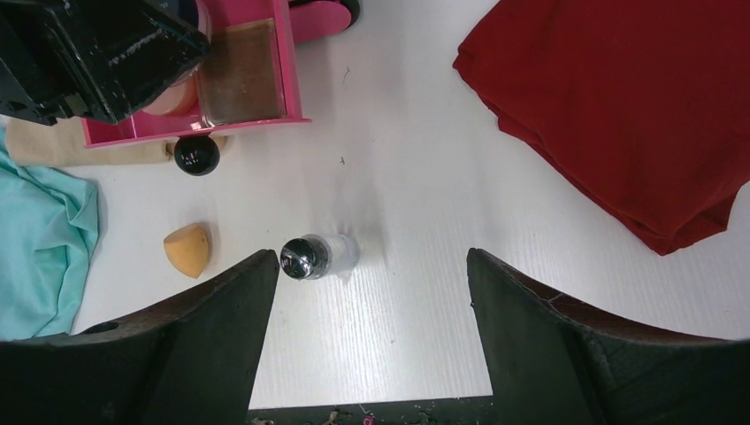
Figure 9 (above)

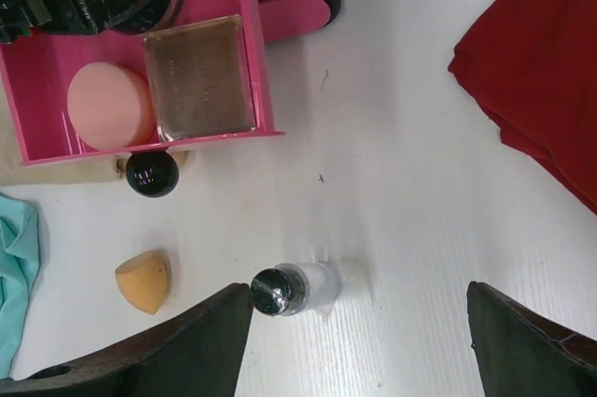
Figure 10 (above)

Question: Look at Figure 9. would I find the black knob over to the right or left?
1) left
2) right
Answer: 1) left

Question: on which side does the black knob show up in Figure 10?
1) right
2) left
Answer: 2) left

